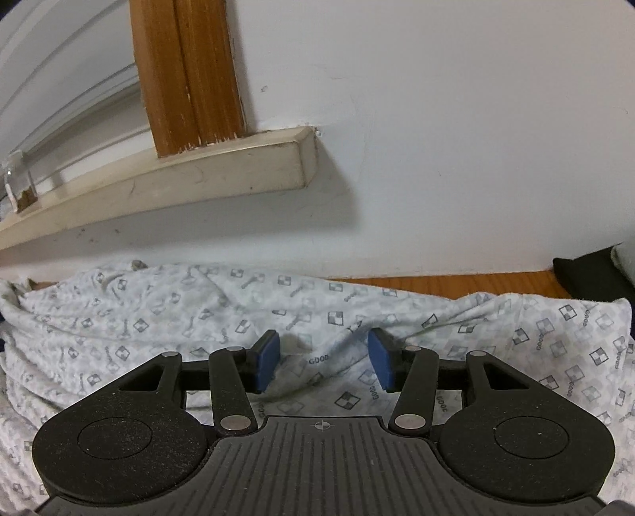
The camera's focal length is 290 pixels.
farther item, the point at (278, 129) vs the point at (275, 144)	the point at (278, 129)
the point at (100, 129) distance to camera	25.9 cm
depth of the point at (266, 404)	11.5 cm
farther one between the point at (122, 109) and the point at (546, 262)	the point at (122, 109)
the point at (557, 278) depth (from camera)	17.9 cm
